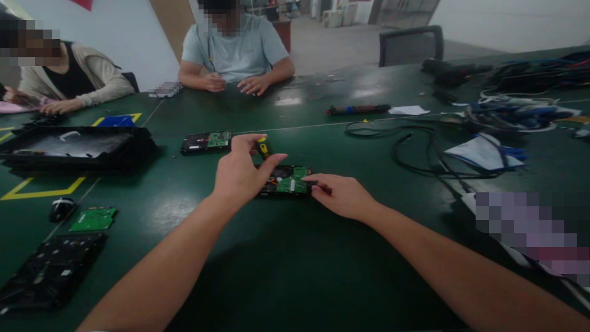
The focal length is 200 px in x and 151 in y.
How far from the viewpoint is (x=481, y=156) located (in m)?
0.515

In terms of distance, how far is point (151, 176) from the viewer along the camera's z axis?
1.530 ft

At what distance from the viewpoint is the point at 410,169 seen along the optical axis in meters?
0.486

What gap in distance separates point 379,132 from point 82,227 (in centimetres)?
76.7

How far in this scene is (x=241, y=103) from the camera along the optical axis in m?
0.864

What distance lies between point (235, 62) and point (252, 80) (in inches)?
14.74

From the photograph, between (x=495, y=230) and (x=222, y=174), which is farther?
(x=495, y=230)

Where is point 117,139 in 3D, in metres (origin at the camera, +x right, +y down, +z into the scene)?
(-0.484, -0.098, 0.478)

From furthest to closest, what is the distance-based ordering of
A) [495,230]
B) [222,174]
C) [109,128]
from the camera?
[109,128] > [495,230] > [222,174]

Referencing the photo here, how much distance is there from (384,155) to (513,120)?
300mm

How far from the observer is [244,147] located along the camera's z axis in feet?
0.891

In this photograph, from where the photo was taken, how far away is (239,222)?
1.194ft

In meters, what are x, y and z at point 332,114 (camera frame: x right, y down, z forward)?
(0.120, -0.229, 0.704)

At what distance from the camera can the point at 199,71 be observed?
99.9 cm

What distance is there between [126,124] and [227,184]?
2.119 ft

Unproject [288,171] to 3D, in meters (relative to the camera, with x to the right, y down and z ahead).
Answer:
(-0.017, 0.018, 0.452)

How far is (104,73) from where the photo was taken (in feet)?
2.886

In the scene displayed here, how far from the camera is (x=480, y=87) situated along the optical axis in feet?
2.841

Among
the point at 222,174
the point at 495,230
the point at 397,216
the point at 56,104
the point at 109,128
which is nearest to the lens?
the point at 222,174

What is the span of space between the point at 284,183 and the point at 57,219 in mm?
486

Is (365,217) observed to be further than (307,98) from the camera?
No

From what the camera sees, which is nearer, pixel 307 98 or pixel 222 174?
pixel 222 174

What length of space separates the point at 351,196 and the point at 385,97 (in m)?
0.653
